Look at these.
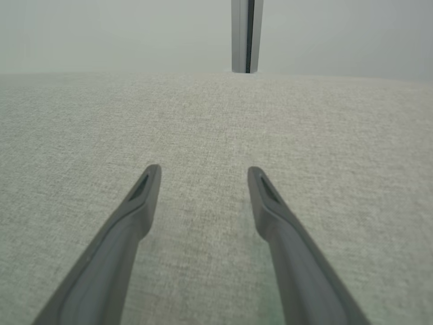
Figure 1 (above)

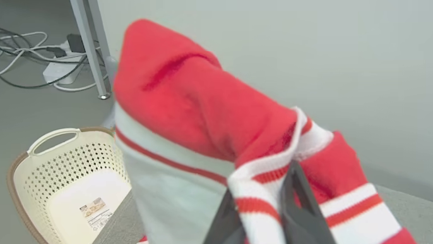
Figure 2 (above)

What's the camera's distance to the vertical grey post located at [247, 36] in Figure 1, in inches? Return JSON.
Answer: {"value_in": 19.6}
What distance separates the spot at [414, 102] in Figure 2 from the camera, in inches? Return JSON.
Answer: {"value_in": 22.6}
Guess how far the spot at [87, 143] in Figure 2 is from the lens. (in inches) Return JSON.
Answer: {"value_in": 33.4}
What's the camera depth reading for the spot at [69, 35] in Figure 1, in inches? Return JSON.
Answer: {"value_in": 22.5}
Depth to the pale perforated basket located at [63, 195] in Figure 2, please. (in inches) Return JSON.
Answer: {"value_in": 33.1}
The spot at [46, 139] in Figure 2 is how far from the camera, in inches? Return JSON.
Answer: {"value_in": 32.0}
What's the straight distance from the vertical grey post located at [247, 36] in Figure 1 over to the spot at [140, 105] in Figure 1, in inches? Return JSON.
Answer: {"value_in": 15.9}
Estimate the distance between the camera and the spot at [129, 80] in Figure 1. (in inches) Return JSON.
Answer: {"value_in": 10.5}
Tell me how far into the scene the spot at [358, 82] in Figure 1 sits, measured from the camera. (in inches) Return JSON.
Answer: {"value_in": 9.7}
